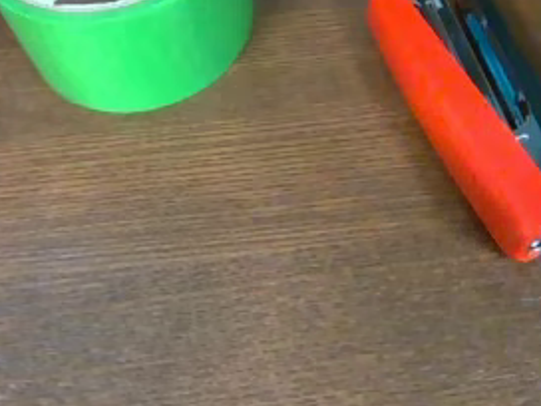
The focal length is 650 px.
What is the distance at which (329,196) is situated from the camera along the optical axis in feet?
0.690

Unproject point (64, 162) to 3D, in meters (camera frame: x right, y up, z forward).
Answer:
(-0.072, 0.014, 0.222)

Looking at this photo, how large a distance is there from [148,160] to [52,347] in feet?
0.219

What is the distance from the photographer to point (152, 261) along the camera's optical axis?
0.205m

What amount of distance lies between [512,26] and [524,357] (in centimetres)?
11.8

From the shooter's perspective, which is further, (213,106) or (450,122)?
(213,106)

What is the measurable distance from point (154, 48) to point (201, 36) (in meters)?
0.017

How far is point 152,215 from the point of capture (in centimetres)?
21.2

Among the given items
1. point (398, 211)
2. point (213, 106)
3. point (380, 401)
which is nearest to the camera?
point (380, 401)

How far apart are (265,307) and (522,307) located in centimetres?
7.5

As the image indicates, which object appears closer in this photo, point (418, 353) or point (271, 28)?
point (418, 353)

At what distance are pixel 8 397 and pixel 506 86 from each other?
179 mm

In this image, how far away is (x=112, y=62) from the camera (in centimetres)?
20.2

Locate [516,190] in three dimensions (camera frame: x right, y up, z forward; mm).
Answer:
(69, 4, 183)

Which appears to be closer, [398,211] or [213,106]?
[398,211]

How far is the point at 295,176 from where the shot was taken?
21.4 cm

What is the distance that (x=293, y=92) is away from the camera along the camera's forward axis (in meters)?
0.227

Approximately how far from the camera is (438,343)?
18.9cm

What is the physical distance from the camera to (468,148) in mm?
191

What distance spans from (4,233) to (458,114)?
150mm

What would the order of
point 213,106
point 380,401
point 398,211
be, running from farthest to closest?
point 213,106 → point 398,211 → point 380,401

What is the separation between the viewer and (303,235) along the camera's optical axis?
205 millimetres

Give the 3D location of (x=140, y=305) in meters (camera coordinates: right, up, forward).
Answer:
(-0.040, -0.031, 0.200)
